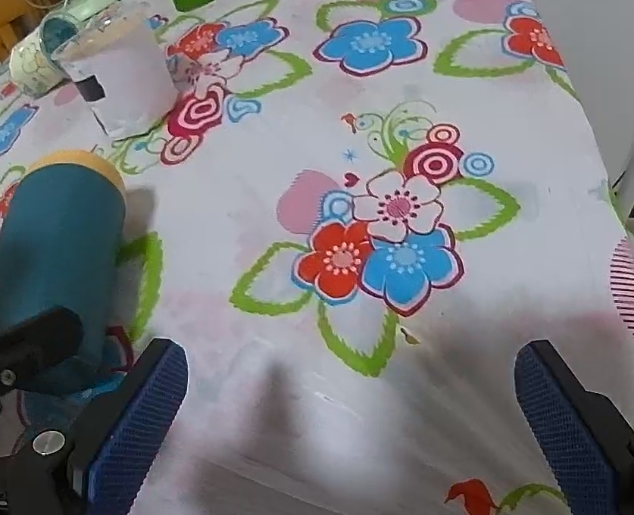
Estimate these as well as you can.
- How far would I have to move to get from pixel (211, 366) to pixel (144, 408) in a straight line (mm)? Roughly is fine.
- approx. 89 millimeters
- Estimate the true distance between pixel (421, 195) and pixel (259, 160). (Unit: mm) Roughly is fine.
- approx. 92 millimeters
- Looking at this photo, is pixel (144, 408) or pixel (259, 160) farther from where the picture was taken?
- pixel (259, 160)
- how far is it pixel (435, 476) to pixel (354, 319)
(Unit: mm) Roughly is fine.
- approx. 67 millimeters
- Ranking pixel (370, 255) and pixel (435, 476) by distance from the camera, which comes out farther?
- pixel (370, 255)
